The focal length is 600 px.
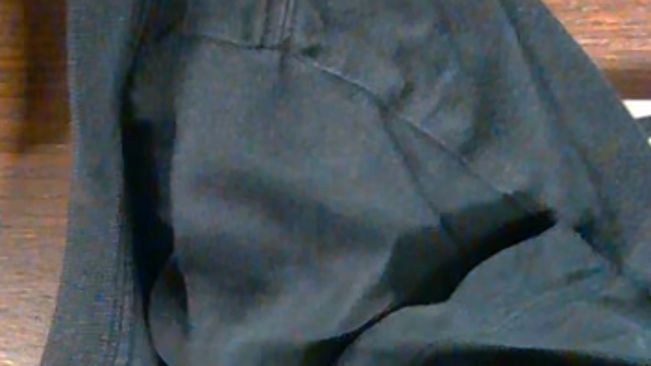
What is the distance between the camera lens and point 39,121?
0.172m

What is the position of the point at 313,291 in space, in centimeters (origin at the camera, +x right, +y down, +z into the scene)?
(-0.4, 3.1, 17.1)

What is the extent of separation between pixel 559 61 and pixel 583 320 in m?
0.078

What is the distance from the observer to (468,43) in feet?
0.542

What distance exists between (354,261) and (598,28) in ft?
0.332

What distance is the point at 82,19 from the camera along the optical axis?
0.143 m

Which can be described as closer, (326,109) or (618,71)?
(326,109)

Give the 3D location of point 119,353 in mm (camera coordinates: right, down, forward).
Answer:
(-58, 48, 160)

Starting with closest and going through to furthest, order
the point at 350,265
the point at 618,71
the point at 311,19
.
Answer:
the point at 311,19, the point at 350,265, the point at 618,71

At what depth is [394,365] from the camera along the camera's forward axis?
18.5 centimetres

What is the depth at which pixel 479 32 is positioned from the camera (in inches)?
6.48

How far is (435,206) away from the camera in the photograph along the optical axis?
0.580ft

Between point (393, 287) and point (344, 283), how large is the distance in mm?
15

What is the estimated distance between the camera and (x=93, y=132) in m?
0.149

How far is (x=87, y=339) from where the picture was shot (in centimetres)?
15.6

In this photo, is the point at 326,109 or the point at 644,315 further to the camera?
the point at 644,315

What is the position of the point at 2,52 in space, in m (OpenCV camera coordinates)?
(-0.092, -0.038, 0.167)

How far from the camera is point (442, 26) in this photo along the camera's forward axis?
0.164 m

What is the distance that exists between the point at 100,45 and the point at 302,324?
0.308ft

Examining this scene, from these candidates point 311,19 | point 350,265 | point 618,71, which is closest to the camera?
point 311,19

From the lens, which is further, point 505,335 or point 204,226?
point 505,335

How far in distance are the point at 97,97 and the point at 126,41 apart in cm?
1.6

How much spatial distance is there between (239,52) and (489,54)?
6.6 cm
